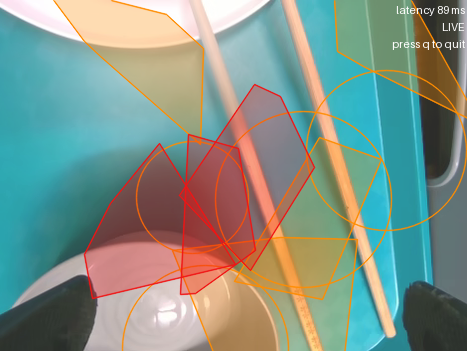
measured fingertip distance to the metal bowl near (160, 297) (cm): 9.7
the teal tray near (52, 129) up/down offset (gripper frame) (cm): up: 2.5
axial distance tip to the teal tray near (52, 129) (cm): 8.2
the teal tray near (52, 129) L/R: left
